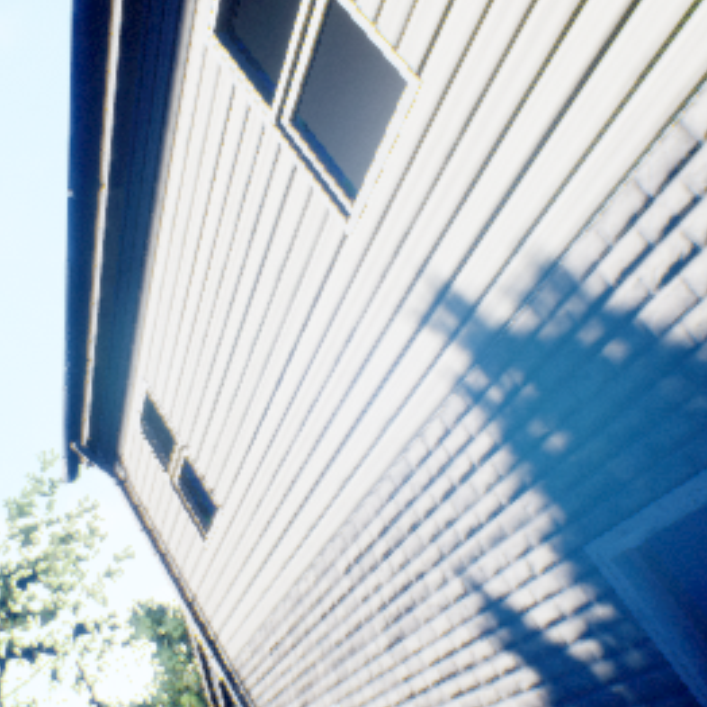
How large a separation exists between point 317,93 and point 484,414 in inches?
162

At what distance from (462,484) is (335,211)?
5.19 feet

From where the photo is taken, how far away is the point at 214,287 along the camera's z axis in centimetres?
620

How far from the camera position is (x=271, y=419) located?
624 centimetres

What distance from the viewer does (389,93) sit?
808cm

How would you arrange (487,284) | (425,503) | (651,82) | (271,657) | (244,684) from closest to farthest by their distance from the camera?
1. (651,82)
2. (487,284)
3. (425,503)
4. (271,657)
5. (244,684)

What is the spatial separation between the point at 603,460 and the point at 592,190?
3.76 ft

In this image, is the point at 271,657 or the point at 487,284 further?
the point at 271,657

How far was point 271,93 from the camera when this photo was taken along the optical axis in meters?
4.92

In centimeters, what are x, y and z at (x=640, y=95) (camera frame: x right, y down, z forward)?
(93, -84, 300)

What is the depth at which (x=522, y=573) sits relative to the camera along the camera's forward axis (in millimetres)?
4476

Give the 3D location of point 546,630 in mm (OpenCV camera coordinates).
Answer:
(960, 1409, 4485)

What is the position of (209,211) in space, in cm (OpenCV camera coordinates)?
(-100, -96, 583)

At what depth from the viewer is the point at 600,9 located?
2999 mm

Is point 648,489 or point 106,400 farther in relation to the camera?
point 106,400

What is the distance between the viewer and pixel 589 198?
3.31 metres

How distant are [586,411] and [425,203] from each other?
117cm

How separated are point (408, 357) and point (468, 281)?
0.71 meters

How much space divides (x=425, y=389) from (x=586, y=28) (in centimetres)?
203

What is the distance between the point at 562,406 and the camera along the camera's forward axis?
3.81m

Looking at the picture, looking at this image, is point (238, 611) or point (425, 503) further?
point (238, 611)

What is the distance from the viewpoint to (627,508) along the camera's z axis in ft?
12.2

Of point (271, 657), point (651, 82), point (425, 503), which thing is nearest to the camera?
point (651, 82)
